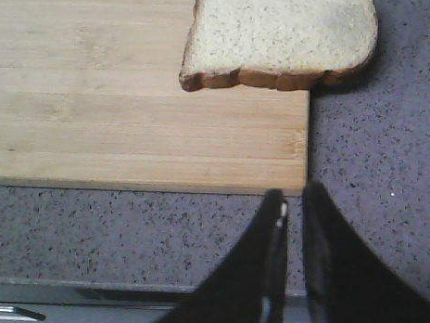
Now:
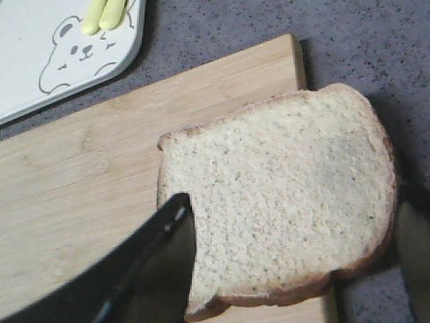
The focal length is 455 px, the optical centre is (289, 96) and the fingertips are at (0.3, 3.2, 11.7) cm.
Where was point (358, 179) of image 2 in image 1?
[353, 30]
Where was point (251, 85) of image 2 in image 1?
out of view
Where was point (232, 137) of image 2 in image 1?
out of view
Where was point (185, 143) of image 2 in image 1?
out of view
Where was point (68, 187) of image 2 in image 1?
out of view
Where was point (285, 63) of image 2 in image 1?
out of view
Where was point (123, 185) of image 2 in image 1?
out of view
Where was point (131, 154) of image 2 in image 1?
out of view
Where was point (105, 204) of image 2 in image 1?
[131, 5]
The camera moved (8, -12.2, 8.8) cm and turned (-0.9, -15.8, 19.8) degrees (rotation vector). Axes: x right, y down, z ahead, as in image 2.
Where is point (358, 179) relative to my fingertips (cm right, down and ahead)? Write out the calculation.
In image 1: (353, 30)
Lens distortion: small
Corrected for the turn = (353, 30) rotated by (0.9, 15.8, -19.8) degrees = (457, -24)
Shift in y = -24 - 179 = -203 px
Pixels from centre = -24 - 96 = -120 px
Depth = (focal length × move down - pixels from centre × move ahead) / shift = (455 × (-12.2) - (-120) × 8.8) / (-203) = (-5551 - (-1056)) / (-203) = -4495 / (-203) = 22.1 cm
Right of the camera = (x - centre x) × depth / focal length = (358 - 289) × 22.1 / 455 = 3.4 cm
Down from the camera = (y - centre y) × depth / focal length = (179 - 96) × 22.1 / 455 = 4.0 cm
Offset = (right, down, depth) - fingertips = (3.4, 4.0, 22.1) - (0.3, 3.2, 11.7) = (3.1, 0.8, 10.4) cm
If I closed now, would that point be between the fingertips? no
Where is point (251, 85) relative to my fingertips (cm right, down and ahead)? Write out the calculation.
In image 1: out of view, so can't triangulate
Depth by eye ≈ 30.2 cm
Right of the camera = (x - centre x) × depth / focal length = (251 - 289) × 30.2 / 455 = -2.5 cm
Down from the camera = (y - centre y) × depth / focal length = (85 - 96) × 30.2 / 455 = -0.7 cm
Offset = (right, down, depth) - fingertips = (-2.5, -0.7, 30.2) - (0.3, 3.2, 11.7) = (-2.8, -3.9, 18.5) cm
If I closed now, would that point be between the fingertips? no
